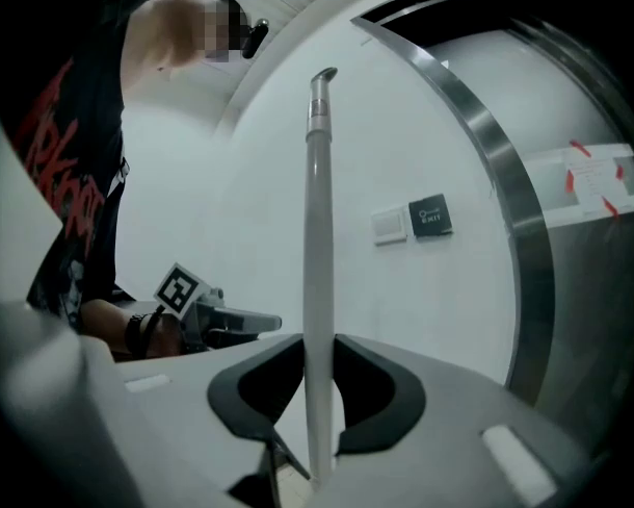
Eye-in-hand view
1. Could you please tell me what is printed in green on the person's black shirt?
The printing on the black shirt is actually red lettering rather than green.
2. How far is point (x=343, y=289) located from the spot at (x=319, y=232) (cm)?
41.1
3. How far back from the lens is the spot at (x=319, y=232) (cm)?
9.8
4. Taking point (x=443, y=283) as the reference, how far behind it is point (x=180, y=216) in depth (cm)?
169.1
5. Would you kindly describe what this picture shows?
A wide-angle view shows a pale pole held upright between dark gripper jaws in a white-walled room, with a person in a black shirt on the left and a metal-framed glass door on the right.
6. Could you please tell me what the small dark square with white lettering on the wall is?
It is an exit button panel, marked with the word "EXIT".
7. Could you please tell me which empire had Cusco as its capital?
Cusco was the capital of the Inca Empire.
